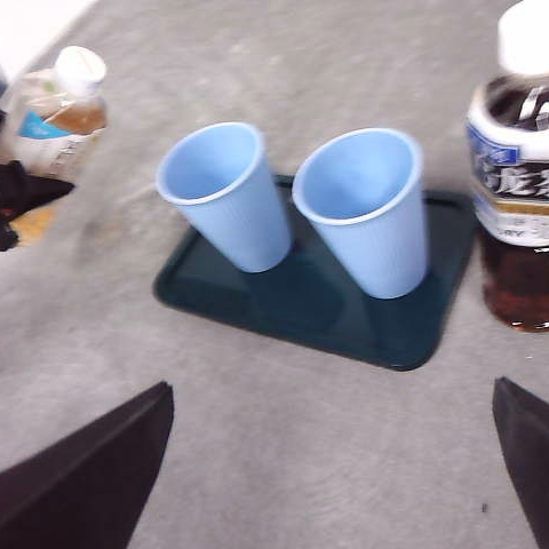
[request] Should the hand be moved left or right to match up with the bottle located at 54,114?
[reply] From what I can see, left.
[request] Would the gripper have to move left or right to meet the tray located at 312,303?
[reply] left
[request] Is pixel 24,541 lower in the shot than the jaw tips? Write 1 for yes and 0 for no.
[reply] 1.
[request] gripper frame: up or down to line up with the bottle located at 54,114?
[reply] Go up.
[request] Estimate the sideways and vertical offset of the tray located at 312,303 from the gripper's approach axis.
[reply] The gripper should go 1.6 cm to the left and 10.1 cm down.
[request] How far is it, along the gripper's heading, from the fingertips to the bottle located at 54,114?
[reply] Approximately 29.0 cm.
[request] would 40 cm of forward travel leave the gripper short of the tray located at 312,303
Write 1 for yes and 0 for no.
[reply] 0
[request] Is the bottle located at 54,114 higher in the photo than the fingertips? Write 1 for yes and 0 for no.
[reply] 1.
